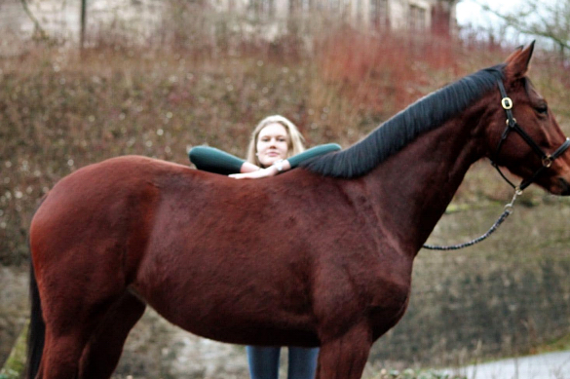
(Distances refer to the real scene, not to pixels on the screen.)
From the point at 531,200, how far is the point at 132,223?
1099cm

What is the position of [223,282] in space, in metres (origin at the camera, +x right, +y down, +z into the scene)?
(-0.31, 0.47, 3.52)

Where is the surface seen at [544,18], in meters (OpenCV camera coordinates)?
(4.04, -2.67, 10.72)

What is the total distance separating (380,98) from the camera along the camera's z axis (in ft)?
68.0

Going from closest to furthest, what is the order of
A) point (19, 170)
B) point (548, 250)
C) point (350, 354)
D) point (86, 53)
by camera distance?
1. point (350, 354)
2. point (548, 250)
3. point (19, 170)
4. point (86, 53)

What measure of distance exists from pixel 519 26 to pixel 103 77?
471 inches

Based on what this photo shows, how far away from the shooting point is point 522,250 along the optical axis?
43.5 ft

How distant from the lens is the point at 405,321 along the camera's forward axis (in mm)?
14394

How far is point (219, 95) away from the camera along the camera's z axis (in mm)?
19100

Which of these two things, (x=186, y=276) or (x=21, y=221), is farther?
(x=21, y=221)

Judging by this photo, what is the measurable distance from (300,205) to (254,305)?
57 cm

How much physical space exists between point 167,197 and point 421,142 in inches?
55.0

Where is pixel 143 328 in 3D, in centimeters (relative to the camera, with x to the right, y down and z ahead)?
(-247, 244, 1206)

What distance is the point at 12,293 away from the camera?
14.4m

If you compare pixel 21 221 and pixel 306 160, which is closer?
pixel 306 160

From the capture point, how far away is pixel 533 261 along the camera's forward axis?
1506 centimetres

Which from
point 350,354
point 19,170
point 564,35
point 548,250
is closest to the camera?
point 350,354

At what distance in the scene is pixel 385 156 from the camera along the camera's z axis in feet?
12.2

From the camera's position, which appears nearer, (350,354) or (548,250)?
(350,354)

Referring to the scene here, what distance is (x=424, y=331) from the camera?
1474 centimetres

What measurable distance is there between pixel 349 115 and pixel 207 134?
4.33 metres

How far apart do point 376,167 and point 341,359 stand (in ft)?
3.42

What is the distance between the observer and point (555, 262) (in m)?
16.9
